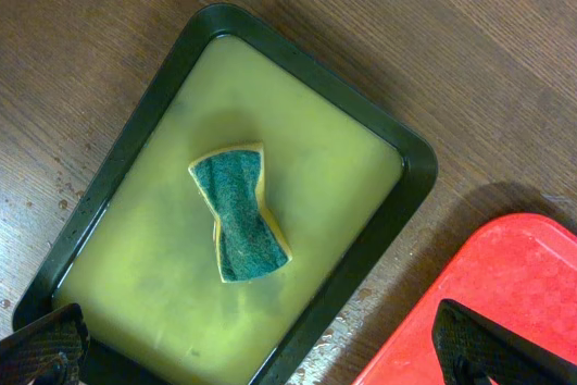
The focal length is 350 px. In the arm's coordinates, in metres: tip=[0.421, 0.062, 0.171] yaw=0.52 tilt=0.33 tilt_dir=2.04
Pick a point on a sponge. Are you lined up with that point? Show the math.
Sponge: pixel (253, 251)
Where the gripper would land: (258, 218)
Gap right in the image ≈ -0.003 m
Gap up in the image ≈ -0.023 m
Image right, in the arm's axes = (cos(yaw), sin(yaw)) = (cos(0.52), sin(0.52)) = (0.868, 0.497)
Image up, in the arm's axes = (-sin(yaw), cos(yaw)) = (-0.497, 0.868)
Move = gap right × image right + gap up × image up = -0.003 × (0.868, 0.497) + (-0.023) × (-0.497, 0.868) = (0.009, -0.021) m
Goal = tip + move = (0.421, 0.062) + (0.009, -0.021) = (0.430, 0.041) m
Length of the move = √(0.009² + (-0.021)²) = 0.023 m
Lined up (within 0.02 m)? 0.023 ≥ 0.02, so no
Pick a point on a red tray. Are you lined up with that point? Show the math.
Red tray: pixel (526, 275)
Where the gripper would land: (258, 218)
Gap right in the image ≈ 0.218 m
Gap up in the image ≈ -0.052 m
Image right, in the arm's axes = (cos(yaw), sin(yaw)) = (cos(0.52), sin(0.52)) = (0.868, 0.497)
Image up, in the arm's axes = (-sin(yaw), cos(yaw)) = (-0.497, 0.868)
Move = gap right × image right + gap up × image up = 0.218 × (0.868, 0.497) + (-0.052) × (-0.497, 0.868) = (0.215, 0.063) m
Goal = tip + move = (0.421, 0.062) + (0.215, 0.063) = (0.636, 0.125) m
Length of the move = √(0.215² + 0.063²) = 0.224 m
Lined up (within 0.02 m)? 0.224 ≥ 0.02, so no
